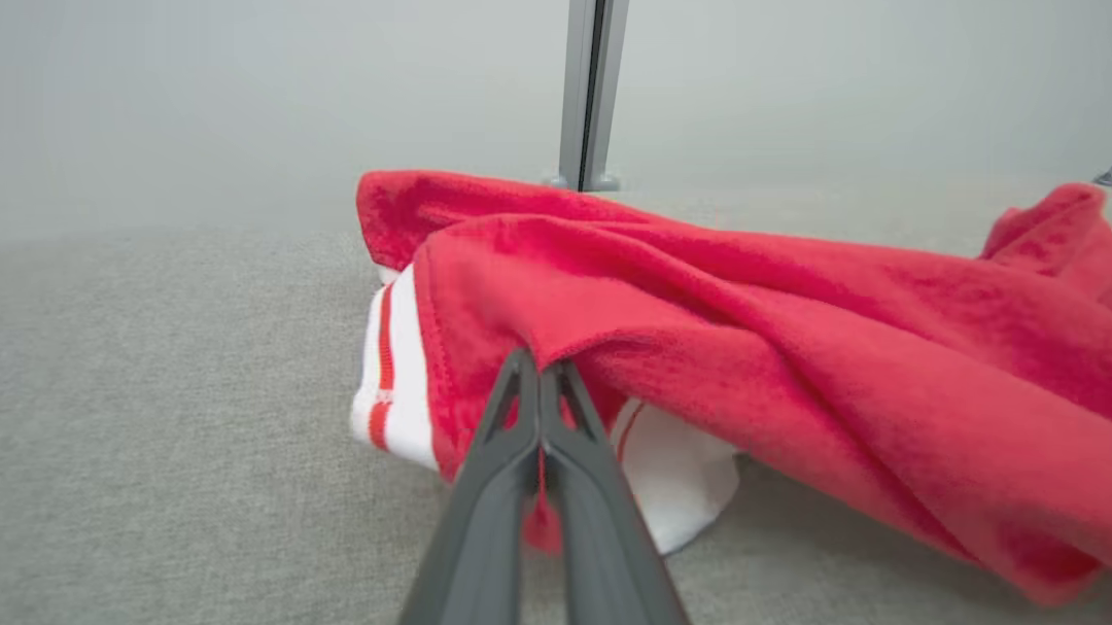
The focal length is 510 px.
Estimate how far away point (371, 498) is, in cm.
16.0
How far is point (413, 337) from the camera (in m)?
0.14
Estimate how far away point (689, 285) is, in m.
0.14
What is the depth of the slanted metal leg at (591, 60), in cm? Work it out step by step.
Real size ≈ 6.4 cm
Edge pixels: (566, 59), (619, 63)
Size in the image = √((619 − 566)² + (63 − 59)²) = 53 px
Depth = focal length × real size ÷ size in the image = 510 × 6.4 ÷ 53 = 61.6 cm
